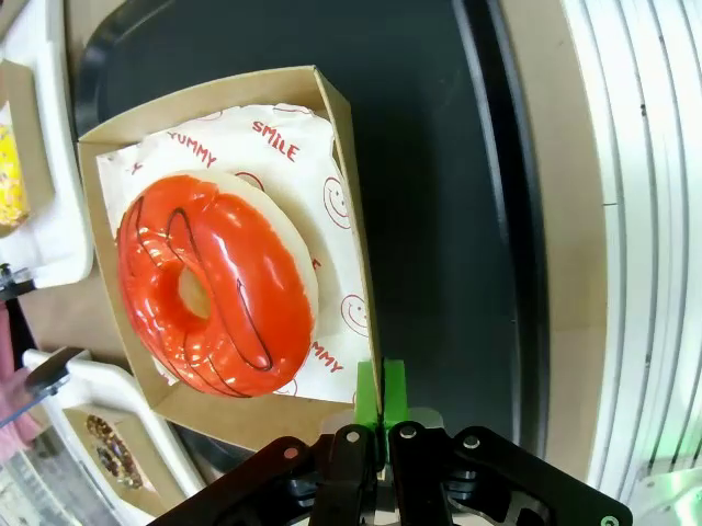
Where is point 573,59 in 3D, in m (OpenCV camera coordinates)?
(0.090, -0.085, 0.128)

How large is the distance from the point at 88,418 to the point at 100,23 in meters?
0.371

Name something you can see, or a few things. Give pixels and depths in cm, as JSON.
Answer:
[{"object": "tray", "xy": [428, 164], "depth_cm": 16.5}, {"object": "whole donut", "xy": [214, 285], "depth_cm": 12.2}]

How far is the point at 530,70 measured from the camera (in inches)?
5.33

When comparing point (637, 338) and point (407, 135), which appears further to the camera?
point (637, 338)

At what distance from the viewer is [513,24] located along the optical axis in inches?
5.15

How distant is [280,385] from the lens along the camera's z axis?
13.8 cm

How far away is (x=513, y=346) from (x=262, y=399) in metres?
0.121

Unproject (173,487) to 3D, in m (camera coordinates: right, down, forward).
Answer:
(-0.182, 0.225, 0.338)

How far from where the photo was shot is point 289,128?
0.124 m

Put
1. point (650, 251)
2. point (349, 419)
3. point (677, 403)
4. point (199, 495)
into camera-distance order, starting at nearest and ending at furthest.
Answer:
point (199, 495) → point (349, 419) → point (650, 251) → point (677, 403)

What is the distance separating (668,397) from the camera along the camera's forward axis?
271 mm

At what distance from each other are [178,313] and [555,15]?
0.193 metres

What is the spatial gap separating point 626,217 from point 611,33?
14.0 centimetres

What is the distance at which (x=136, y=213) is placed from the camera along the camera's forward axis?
129mm

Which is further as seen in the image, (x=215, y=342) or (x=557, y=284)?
(x=557, y=284)

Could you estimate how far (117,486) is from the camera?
0.384m

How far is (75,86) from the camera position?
0.212m
